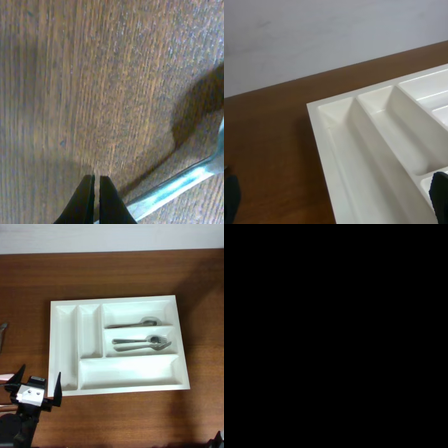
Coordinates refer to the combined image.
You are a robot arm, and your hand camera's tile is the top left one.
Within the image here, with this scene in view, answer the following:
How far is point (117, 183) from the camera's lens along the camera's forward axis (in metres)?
0.107

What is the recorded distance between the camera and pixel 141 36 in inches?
3.51

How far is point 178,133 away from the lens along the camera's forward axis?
9.6 centimetres

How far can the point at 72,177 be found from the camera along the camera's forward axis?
0.363ft

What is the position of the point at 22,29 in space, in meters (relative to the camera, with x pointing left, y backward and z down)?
(0.044, -0.097, -0.041)

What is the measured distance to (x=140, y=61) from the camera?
91mm

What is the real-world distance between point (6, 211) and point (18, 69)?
0.300 ft

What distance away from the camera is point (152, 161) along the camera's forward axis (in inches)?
3.98

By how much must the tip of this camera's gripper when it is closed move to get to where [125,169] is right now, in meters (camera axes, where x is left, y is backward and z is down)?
(-0.015, -0.010, -0.005)

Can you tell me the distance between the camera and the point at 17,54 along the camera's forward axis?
0.328 ft

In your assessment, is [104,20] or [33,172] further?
[33,172]

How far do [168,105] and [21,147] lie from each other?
8.3cm

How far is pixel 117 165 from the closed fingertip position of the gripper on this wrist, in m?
0.016

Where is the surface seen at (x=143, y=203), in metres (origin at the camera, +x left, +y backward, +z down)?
(-0.016, -0.103, 0.046)

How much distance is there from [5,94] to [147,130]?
78 mm

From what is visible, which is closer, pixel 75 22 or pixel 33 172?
pixel 75 22

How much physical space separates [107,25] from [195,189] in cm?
8.8

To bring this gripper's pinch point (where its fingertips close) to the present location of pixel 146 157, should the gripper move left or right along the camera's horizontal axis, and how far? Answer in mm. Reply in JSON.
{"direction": "right", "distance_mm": 25}

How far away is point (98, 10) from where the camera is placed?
0.089m

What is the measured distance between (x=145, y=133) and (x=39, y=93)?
0.189 feet

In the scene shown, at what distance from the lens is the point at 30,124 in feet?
0.353

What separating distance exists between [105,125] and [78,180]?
0.036 meters

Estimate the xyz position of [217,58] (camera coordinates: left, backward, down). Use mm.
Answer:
(-43, -86, -22)
